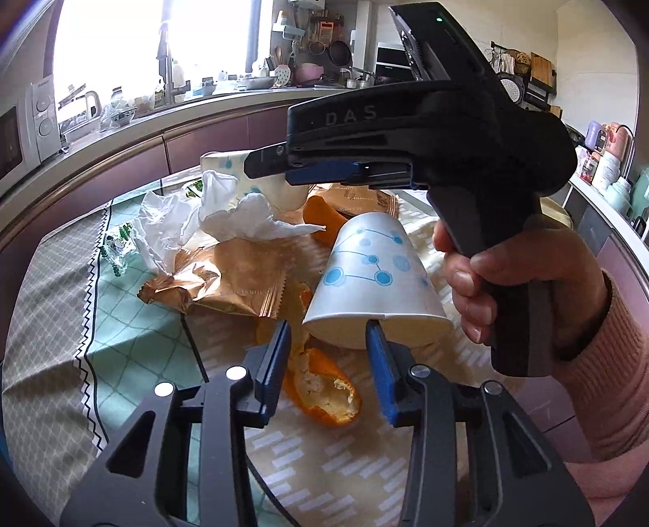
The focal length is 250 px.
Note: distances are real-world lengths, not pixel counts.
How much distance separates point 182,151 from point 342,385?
72.2 centimetres

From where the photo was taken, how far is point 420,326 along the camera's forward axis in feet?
0.383

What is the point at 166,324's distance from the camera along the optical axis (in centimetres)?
13.5

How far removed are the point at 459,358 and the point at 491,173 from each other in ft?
0.403

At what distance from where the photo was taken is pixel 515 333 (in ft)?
0.312

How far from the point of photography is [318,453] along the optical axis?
98 millimetres

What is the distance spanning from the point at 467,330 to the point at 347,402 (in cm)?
7.2

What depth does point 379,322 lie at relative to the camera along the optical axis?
0.112 metres

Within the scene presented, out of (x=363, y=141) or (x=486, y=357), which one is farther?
(x=486, y=357)

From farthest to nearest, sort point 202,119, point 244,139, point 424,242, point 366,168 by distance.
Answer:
point 244,139 > point 202,119 > point 424,242 > point 366,168

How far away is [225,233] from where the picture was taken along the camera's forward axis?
16.0 centimetres

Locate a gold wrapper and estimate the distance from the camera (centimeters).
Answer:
(227, 280), 14.1 centimeters

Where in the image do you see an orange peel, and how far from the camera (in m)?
(325, 389), 0.109 m

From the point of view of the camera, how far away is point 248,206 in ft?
0.488

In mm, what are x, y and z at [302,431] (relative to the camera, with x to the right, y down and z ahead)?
(-12, 87, 106)

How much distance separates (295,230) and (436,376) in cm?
11.7

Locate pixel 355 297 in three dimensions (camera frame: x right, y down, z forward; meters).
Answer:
(0.013, 0.017, 0.119)

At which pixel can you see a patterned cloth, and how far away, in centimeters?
(134, 353), 11.7 centimeters

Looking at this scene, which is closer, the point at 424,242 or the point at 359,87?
the point at 424,242

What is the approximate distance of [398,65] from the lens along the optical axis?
4.925 ft
